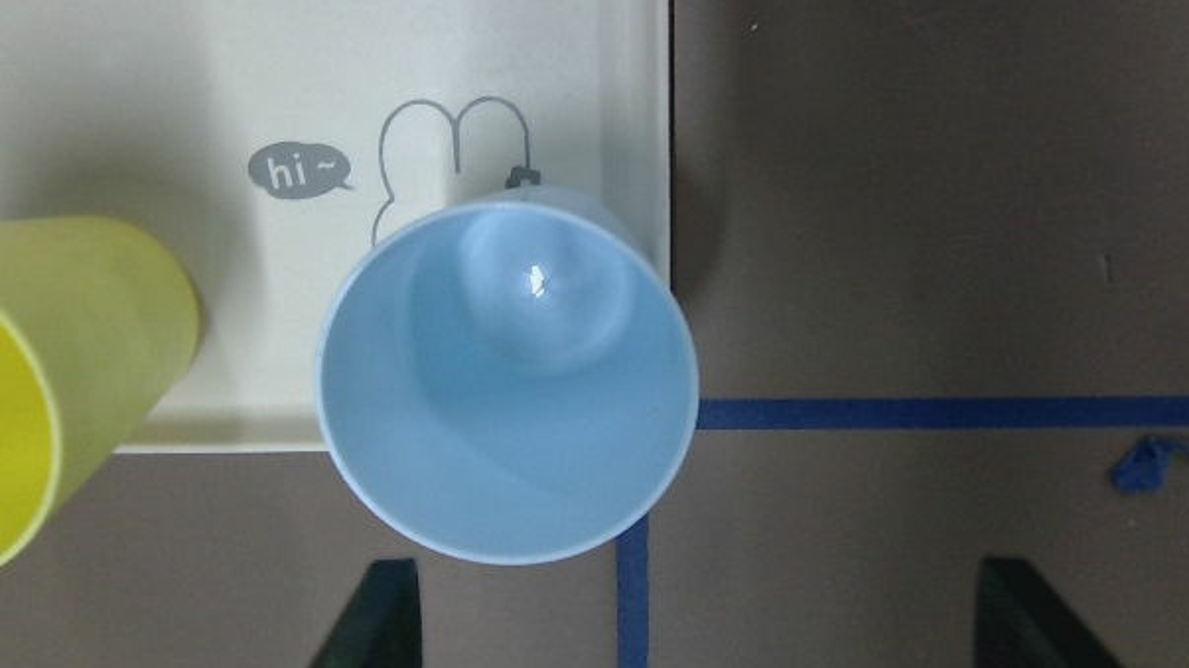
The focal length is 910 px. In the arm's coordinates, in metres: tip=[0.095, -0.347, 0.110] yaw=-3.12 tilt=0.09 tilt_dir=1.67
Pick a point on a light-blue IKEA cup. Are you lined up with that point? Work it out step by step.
Light-blue IKEA cup: at (505, 359)
Where the gripper would land: (677, 367)
Error right in the image ≈ -0.049 m
Error up in the image ≈ 0.006 m
Image right, in the arm's axes = (cos(yaw), sin(yaw)) = (cos(-3.12), sin(-3.12)) = (-1.000, -0.022)
Image up, in the arm's axes = (-sin(yaw), cos(yaw)) = (0.022, -1.000)
Move = error right × image right + error up × image up = -0.049 × (-1.000, -0.022) + 0.006 × (0.022, -1.000) = (0.049, -0.005) m
New position = tip + move = (0.095, -0.347) + (0.049, -0.005) = (0.144, -0.352) m
Length of the move = √(0.049² + (-0.005)²) = 0.049 m
Lined up (within 0.02 m)? 0.049 ≥ 0.02, so no
